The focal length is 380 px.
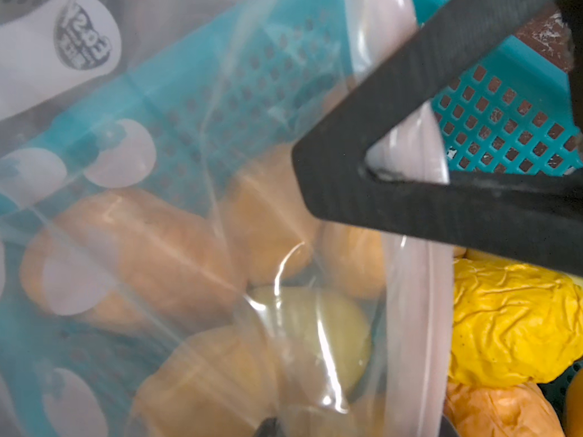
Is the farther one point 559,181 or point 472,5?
point 559,181

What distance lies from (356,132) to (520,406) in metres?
0.162

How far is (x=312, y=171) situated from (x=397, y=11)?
0.032 m

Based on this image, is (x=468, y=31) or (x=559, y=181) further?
(x=559, y=181)

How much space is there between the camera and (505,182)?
75mm

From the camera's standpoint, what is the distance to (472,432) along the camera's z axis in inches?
6.30

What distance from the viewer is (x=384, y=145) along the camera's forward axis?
2.85 inches

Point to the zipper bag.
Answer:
[82, 178]

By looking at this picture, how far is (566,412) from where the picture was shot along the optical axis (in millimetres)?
176

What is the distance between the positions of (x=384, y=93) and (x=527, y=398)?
168 mm

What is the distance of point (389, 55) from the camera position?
0.225 ft

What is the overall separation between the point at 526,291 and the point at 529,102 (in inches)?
4.29

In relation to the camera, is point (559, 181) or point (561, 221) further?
point (559, 181)

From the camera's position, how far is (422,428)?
3.00 inches

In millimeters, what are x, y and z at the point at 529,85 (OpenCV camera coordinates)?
(131, -68, 188)

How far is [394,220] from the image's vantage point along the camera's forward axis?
71 mm

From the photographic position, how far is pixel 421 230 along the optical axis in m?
0.069

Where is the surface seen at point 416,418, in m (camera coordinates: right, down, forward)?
(0.024, 0.036, 0.069)
